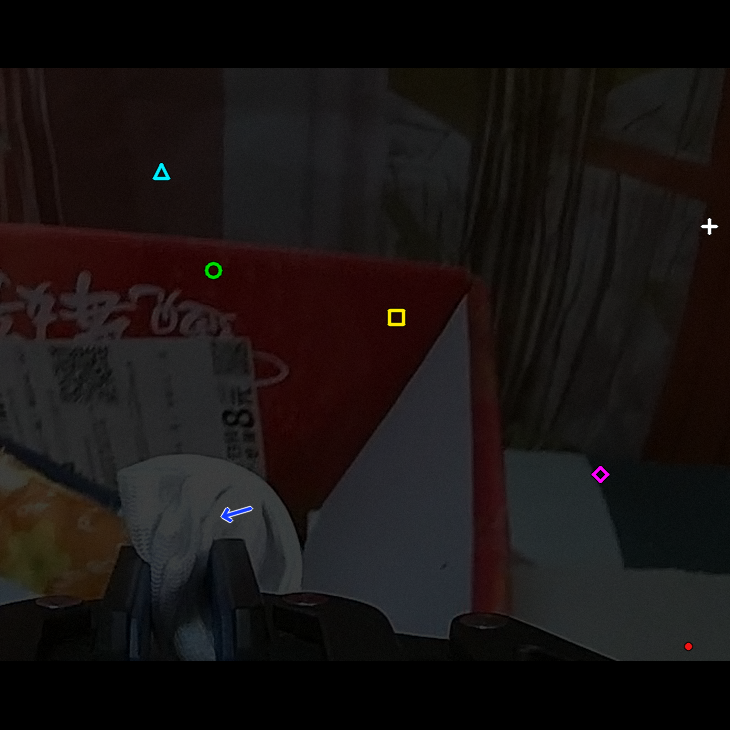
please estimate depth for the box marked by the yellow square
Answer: It's 26.9 cm away.
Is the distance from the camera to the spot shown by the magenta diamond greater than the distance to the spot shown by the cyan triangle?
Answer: no
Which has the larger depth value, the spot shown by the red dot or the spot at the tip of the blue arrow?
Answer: Looks like the spot shown by the red dot.
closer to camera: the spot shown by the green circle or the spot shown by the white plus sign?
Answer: the spot shown by the green circle
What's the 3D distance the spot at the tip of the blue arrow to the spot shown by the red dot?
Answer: Estimated: 24.6 cm.
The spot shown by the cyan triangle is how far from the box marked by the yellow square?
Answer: It comes to 26.7 cm.
